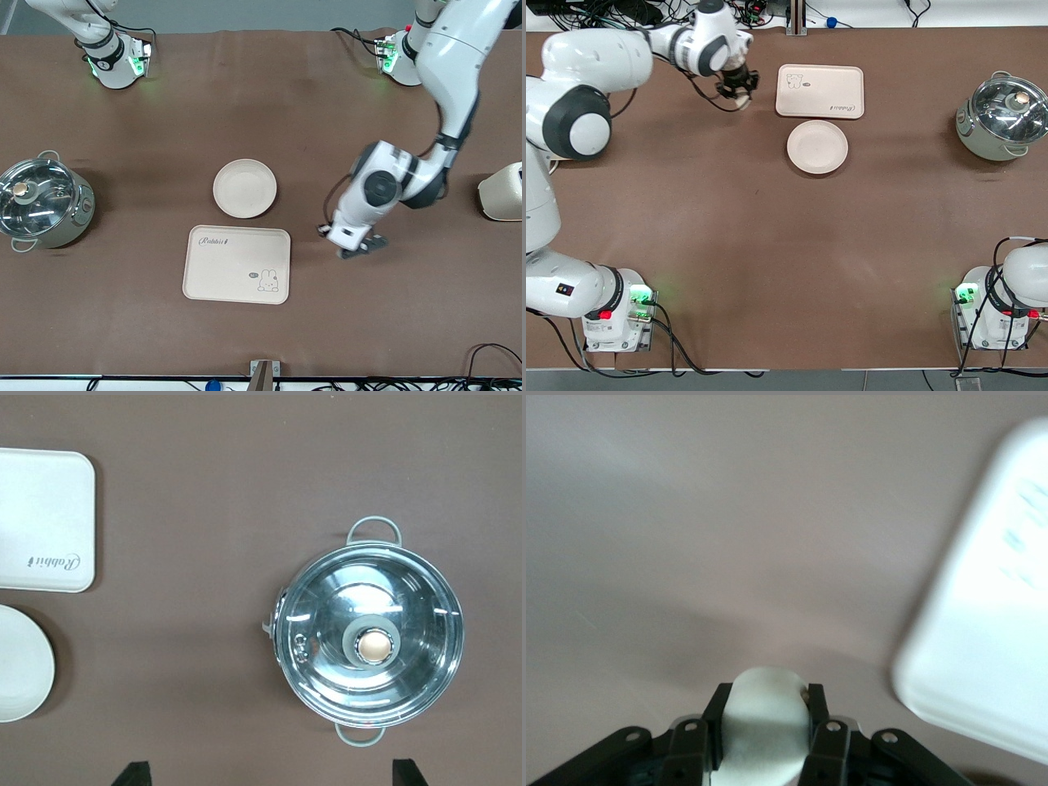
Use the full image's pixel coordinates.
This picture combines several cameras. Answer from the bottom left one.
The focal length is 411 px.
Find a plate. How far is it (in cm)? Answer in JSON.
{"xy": [2, 664], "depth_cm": 67.8}
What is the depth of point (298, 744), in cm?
68.4
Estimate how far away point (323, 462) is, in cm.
63.0
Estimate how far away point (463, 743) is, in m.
0.672
